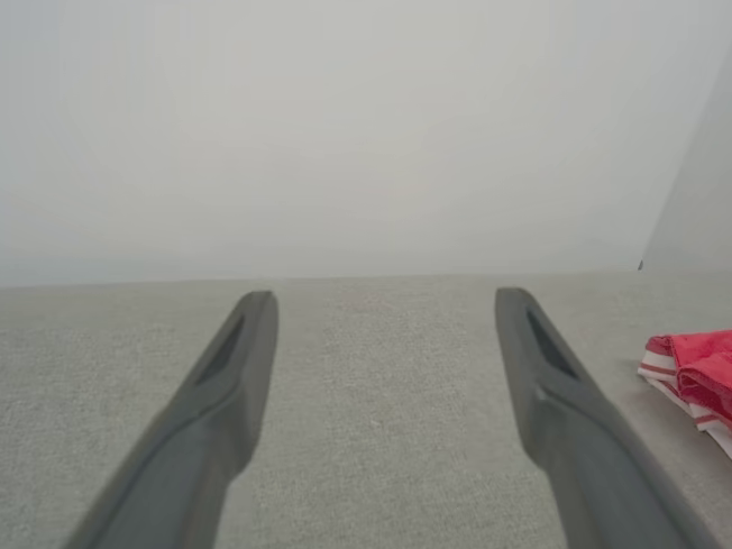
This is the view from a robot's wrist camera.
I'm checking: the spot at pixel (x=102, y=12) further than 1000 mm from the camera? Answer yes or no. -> No
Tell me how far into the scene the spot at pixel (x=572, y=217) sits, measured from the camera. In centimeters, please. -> 71
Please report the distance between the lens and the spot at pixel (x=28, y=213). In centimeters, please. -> 52
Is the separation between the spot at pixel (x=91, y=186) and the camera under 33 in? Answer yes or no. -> Yes
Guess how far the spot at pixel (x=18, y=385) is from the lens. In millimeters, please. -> 289
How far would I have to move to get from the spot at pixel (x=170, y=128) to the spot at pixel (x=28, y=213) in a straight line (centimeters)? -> 15
